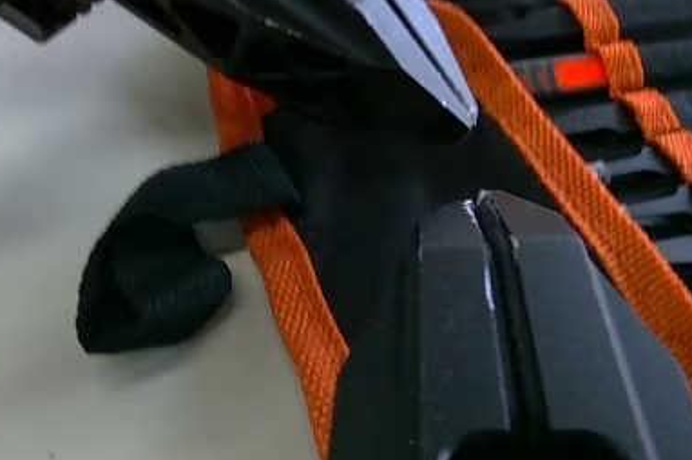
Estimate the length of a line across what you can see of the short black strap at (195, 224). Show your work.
Actual size: about 4.9 cm
Edge pixels: (103, 352), (253, 145)
Size in the image = sqrt((253 - 103)^2 + (352 - 145)^2) = 256 px
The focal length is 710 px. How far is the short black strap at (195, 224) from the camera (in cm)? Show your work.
Depth = focal length * actual size / size in the image = 710 * 4.9 / 256 = 13.6 cm
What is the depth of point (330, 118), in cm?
13.8
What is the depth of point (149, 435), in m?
0.11
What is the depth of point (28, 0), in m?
0.14
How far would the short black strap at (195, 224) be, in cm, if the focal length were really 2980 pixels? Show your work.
Depth = focal length * actual size / size in the image = 2980 * 4.9 / 256 = 57.0 cm
